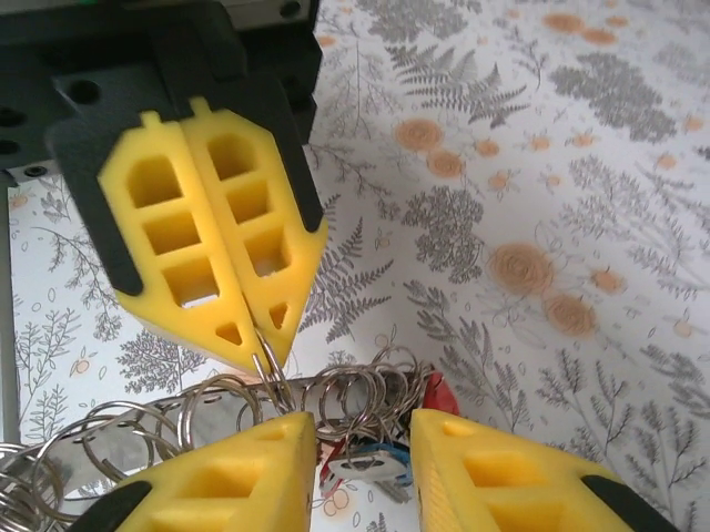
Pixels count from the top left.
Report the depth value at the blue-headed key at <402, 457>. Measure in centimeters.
14.3 centimeters

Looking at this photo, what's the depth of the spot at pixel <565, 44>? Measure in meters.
0.430 meters

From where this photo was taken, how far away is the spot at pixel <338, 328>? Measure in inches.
10.5 inches

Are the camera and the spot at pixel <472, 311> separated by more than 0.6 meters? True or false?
False

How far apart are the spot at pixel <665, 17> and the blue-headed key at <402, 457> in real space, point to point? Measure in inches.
21.4 inches

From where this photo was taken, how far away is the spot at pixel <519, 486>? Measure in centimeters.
7.2 centimeters

